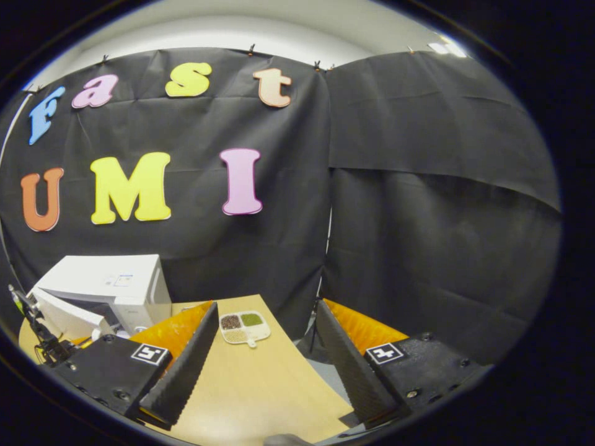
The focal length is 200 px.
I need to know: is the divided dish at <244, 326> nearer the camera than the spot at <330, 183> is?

Yes

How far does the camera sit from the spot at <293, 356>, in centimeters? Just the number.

45.3

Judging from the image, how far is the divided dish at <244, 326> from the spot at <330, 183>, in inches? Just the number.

32.7

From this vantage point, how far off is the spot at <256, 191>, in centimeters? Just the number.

81.1

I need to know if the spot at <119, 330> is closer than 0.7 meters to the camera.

Yes

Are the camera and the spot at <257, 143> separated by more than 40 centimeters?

Yes

